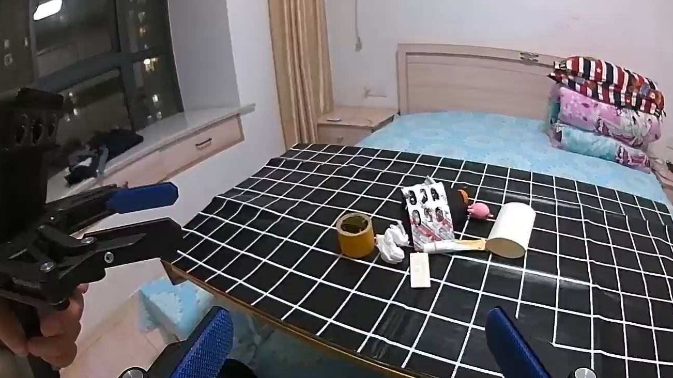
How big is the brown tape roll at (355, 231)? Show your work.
Real size ≈ 6.3 cm
Edge pixels: (351, 212), (360, 258)
Size in the image = √((360 - 351)² + (258 - 212)²) = 47 px
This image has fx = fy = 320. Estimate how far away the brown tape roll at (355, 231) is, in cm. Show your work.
Depth = focal length × real size / size in the image = 320 × 6.3 / 47 = 42.9 cm
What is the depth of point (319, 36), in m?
1.947
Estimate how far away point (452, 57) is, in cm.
184.3
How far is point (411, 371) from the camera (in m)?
0.277
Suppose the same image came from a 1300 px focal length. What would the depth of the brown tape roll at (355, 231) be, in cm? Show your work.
Depth = focal length × real size / size in the image = 1300 × 6.3 / 47 = 174.3 cm
